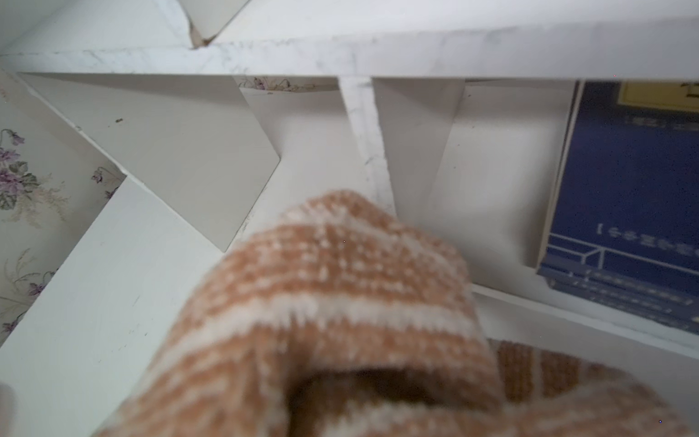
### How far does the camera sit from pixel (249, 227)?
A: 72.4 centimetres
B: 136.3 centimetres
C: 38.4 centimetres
C

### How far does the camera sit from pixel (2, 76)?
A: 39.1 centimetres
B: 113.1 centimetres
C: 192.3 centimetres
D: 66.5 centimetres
A

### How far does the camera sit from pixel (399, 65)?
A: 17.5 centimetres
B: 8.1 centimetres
B

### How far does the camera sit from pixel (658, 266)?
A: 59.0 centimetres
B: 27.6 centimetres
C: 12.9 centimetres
C

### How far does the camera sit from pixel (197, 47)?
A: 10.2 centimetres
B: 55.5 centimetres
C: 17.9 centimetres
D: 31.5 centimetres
A

